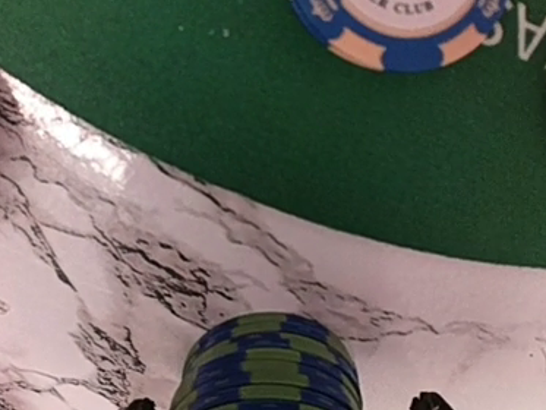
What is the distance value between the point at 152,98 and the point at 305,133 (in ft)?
0.091

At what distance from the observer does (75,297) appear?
0.103 m

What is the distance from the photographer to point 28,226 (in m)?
0.097

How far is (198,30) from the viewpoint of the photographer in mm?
81

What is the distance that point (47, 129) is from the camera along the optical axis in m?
0.089

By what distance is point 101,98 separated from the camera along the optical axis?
0.281 ft

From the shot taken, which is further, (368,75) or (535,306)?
(535,306)

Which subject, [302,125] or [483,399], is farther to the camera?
[483,399]

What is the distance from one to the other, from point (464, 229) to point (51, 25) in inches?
3.49

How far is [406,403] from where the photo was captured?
4.69 inches

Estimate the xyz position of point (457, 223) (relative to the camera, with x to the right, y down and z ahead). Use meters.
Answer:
(0.037, 0.004, 0.098)

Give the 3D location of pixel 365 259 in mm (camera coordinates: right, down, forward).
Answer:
(19, 11, 102)

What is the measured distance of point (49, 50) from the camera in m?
0.082

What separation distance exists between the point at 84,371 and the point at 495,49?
11.4 cm

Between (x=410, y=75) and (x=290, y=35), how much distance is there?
2.3 cm

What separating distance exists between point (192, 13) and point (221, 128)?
0.82 inches

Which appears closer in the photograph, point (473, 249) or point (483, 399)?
point (473, 249)

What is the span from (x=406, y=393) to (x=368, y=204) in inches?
2.15

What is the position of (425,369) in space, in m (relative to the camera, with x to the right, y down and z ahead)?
(0.037, 0.041, 0.115)

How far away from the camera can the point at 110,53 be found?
3.24 inches

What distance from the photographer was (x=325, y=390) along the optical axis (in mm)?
87
